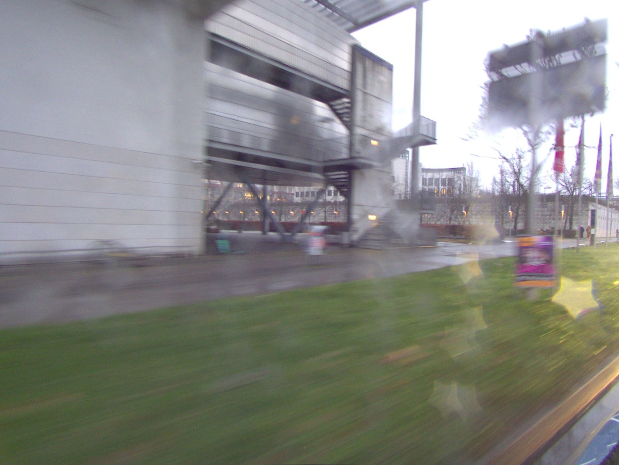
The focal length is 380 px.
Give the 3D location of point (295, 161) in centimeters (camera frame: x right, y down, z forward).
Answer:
(-65, -327, 1826)

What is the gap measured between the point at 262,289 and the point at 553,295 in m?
5.56

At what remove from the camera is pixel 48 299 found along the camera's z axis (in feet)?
21.4

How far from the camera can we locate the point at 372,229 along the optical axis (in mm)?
21531

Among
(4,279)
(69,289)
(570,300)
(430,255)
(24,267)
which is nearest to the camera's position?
(570,300)

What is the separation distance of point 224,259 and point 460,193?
5212 centimetres

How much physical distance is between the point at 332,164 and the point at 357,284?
41.3 ft

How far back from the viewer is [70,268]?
9.87 meters

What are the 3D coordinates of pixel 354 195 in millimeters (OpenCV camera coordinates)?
(2454, -1902, 20657)

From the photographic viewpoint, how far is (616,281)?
8938 millimetres

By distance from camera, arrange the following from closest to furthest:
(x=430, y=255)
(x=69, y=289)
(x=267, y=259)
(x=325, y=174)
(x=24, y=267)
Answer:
(x=69, y=289) → (x=24, y=267) → (x=267, y=259) → (x=430, y=255) → (x=325, y=174)

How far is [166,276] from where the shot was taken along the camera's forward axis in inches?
366

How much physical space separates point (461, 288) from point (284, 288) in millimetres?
3561

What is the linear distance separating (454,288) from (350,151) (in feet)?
38.6

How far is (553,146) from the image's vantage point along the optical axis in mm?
13912

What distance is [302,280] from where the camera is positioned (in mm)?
9146

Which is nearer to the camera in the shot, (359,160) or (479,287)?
(479,287)

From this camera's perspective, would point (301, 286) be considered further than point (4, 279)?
No

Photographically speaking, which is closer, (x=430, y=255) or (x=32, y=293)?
(x=32, y=293)

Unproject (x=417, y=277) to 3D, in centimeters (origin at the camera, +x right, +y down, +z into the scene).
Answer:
(247, 100, 879)

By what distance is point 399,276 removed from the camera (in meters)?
9.14

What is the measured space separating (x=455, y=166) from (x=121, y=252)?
181ft

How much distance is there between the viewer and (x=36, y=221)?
1073cm
